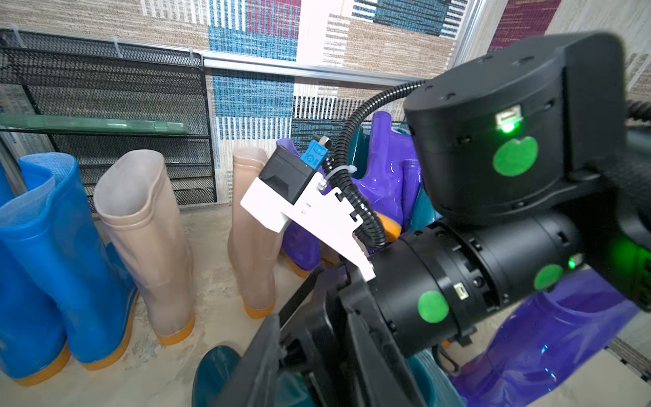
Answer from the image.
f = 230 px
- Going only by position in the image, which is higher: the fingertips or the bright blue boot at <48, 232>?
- The bright blue boot at <48, 232>
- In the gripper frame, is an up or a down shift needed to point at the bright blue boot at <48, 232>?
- Down
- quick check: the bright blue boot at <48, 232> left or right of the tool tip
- Left
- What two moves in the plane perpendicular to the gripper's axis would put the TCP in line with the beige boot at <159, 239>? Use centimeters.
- Left 18.5cm / down 7.6cm
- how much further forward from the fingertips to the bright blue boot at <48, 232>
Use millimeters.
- ~117mm
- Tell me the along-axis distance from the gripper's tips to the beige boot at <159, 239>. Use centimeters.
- ~15.9cm
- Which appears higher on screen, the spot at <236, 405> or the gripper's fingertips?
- The gripper's fingertips
